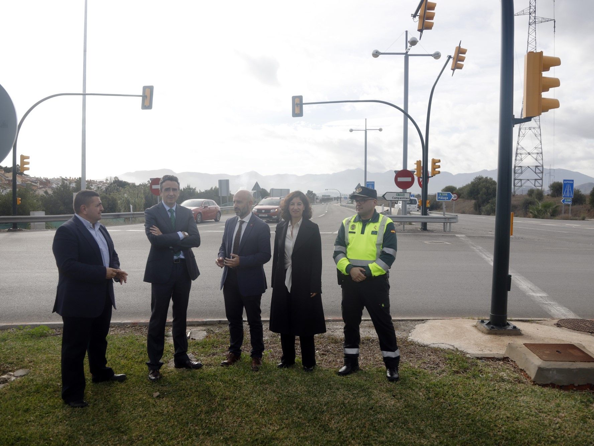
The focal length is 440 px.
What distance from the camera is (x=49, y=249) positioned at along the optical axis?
13492 mm

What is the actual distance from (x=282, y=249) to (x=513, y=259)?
9.68 m

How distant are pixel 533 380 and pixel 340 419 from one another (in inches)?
74.8

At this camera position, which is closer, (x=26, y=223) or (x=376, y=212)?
(x=376, y=212)

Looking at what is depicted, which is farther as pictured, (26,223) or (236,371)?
(26,223)

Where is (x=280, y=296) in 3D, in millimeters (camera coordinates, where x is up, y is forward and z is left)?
(-729, 4369, 159)

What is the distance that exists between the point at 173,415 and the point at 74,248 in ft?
5.08

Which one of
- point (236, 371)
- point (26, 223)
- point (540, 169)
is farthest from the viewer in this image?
point (540, 169)

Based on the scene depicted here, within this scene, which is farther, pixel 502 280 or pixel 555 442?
pixel 502 280

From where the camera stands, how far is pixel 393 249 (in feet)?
13.9

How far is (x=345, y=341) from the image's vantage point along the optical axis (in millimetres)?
4358

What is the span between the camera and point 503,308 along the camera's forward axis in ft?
18.2

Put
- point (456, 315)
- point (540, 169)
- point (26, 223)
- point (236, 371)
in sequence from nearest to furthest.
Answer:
point (236, 371), point (456, 315), point (26, 223), point (540, 169)

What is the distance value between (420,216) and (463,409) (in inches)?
669

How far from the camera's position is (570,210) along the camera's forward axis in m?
43.1

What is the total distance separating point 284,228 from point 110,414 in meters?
2.21

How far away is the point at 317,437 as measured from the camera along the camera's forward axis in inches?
121

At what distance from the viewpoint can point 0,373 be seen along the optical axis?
405cm

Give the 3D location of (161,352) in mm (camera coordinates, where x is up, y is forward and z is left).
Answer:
(-1205, 4121, 1266)

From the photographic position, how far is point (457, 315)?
21.6 ft

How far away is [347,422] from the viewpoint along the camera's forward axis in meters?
3.27

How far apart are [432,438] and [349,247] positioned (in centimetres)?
191

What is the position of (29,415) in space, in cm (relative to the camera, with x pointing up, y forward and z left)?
(-145, 331, 201)
